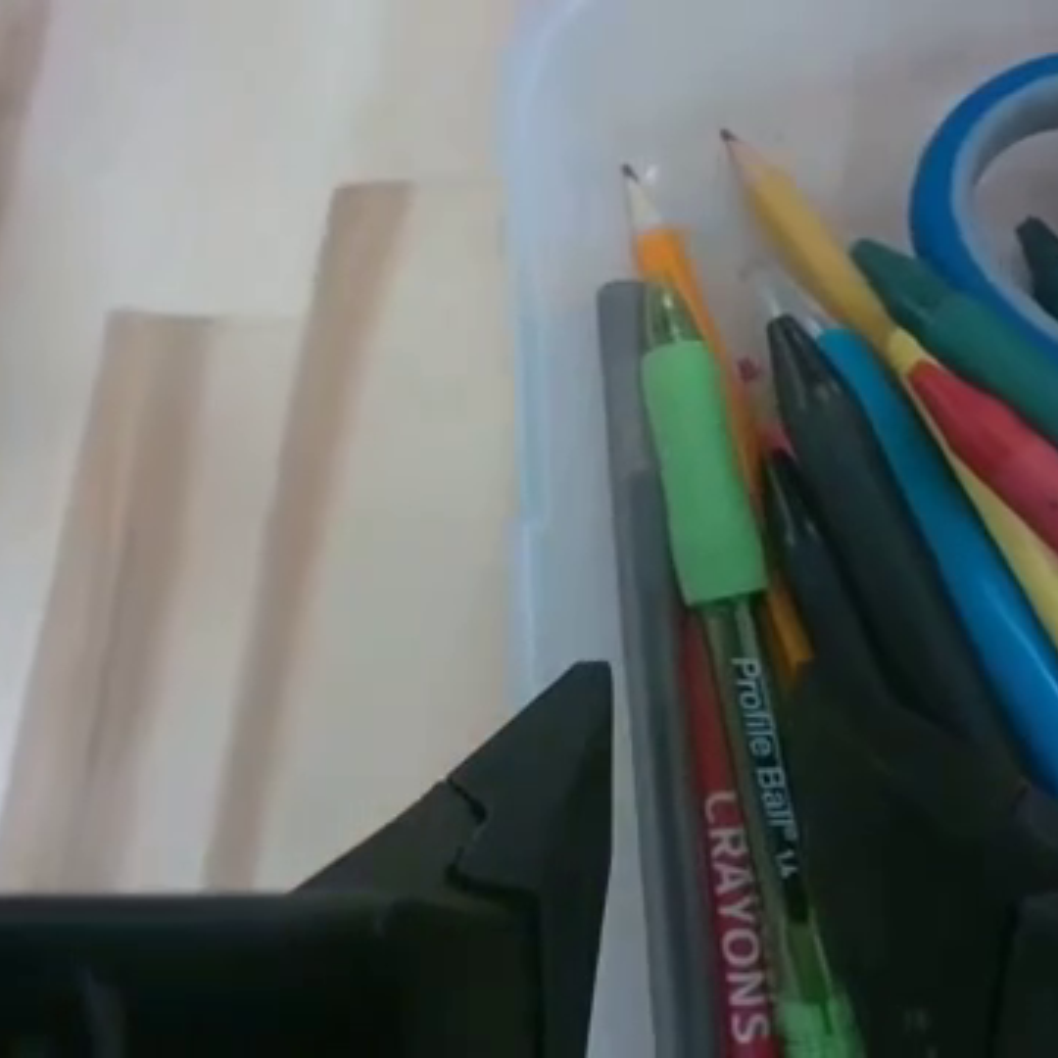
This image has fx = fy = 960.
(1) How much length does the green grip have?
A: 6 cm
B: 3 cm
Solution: B
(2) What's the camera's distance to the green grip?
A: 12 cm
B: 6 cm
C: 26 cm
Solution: A
